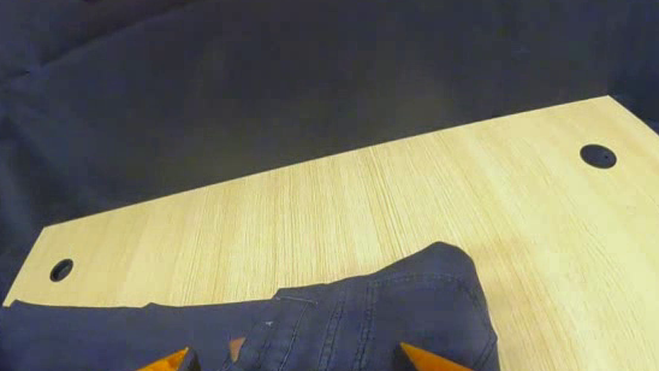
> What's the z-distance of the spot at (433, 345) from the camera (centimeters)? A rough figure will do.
around 27 centimetres
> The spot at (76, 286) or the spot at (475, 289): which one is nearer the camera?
the spot at (475, 289)
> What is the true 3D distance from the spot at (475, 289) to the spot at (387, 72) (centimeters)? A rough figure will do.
around 33 centimetres
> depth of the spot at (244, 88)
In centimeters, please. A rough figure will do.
around 50 centimetres
